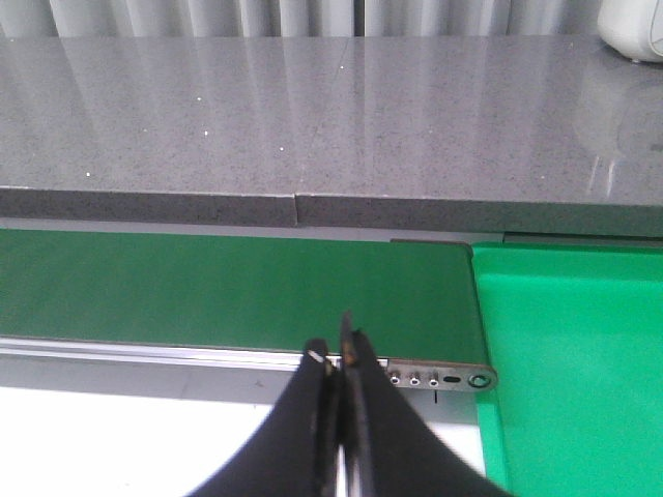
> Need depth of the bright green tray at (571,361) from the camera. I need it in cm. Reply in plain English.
Roughly 46.8cm from the viewpoint.
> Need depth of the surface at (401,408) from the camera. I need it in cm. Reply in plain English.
Roughly 8.2cm from the viewpoint.
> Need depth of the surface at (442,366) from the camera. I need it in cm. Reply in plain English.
Roughly 38.2cm from the viewpoint.
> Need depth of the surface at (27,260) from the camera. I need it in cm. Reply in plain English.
Roughly 50.3cm from the viewpoint.
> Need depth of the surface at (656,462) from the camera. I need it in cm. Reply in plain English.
Roughly 38.8cm from the viewpoint.
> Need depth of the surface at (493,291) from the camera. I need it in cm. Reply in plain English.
Roughly 54.8cm from the viewpoint.
